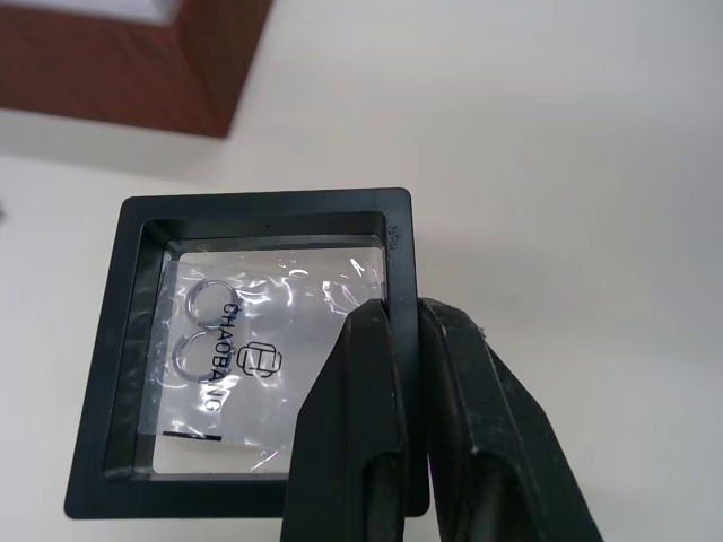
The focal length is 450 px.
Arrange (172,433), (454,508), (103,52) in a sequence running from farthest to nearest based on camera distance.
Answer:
(103,52) > (172,433) > (454,508)

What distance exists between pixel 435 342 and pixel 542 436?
0.076ft

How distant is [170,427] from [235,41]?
0.14 metres

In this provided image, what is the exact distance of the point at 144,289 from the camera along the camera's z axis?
3.93 inches

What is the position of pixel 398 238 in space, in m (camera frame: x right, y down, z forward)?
(0.008, -0.006, 0.097)

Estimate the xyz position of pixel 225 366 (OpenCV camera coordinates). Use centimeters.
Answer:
(-3.1, 2.2, 10.1)

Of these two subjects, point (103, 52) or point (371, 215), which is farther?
point (103, 52)

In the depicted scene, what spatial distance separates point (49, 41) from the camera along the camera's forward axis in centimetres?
13.9

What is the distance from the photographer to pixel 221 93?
16.5 cm

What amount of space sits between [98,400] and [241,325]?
0.03 meters

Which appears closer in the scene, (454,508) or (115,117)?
(454,508)

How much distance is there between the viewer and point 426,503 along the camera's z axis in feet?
0.25

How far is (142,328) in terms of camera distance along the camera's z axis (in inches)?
3.87

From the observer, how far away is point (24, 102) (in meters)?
0.17

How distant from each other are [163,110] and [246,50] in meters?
0.04

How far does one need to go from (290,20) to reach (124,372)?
17.2 centimetres

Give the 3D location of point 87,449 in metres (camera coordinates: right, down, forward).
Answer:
(-0.053, 0.035, 0.085)

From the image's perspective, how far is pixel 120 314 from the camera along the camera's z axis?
9.4 cm

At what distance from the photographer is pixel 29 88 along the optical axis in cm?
16.2

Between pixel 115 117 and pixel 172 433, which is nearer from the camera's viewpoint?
pixel 172 433

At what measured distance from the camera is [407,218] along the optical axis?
0.10 meters

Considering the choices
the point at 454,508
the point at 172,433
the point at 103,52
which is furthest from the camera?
the point at 103,52
